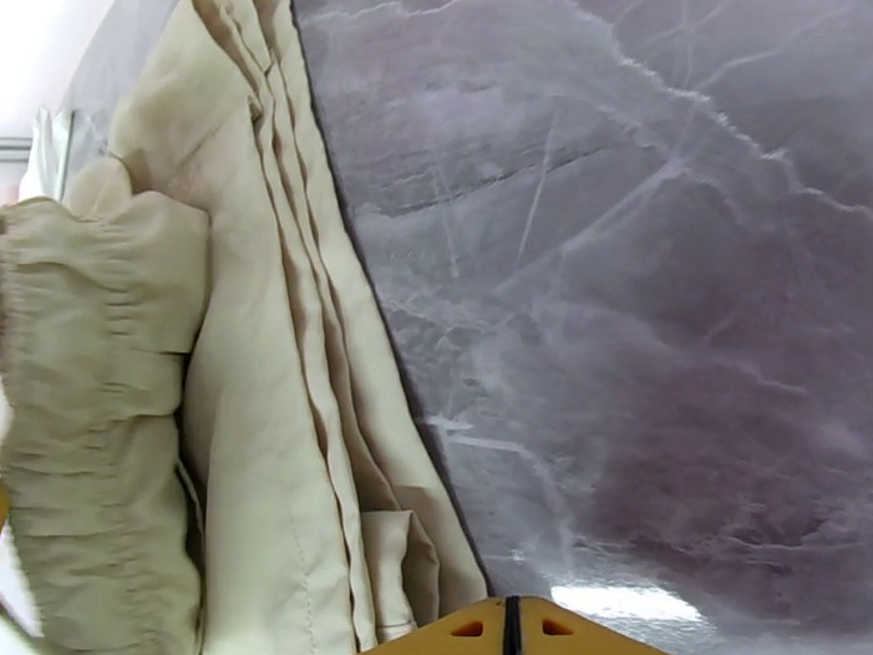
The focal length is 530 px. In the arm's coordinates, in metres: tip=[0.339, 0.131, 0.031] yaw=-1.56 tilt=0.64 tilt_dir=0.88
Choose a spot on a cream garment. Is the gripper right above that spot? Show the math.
Cream garment: at (338, 546)
Where the gripper would land: (570, 570)
Offset right in the image ≈ -0.055 m
Offset up in the image ≈ 0.000 m
Image right, in the arm's axes = (cos(yaw), sin(yaw)) = (cos(-1.56), sin(-1.56)) = (0.011, -1.000)
Image up, in the arm's axes = (-sin(yaw), cos(yaw)) = (1.000, 0.011)
Move = offset right * image right + offset up * image up = -0.055 * (0.011, -1.000) + 0.000 * (1.000, 0.011) = (-0.001, 0.055) m
Goal = tip + move = (0.339, 0.131) + (-0.001, 0.055) = (0.338, 0.186) m
Length of the move = sqrt((-0.001)^2 + 0.055^2) = 0.055 m
Lined up (within 0.02 m)? 0.055 >= 0.02, so no
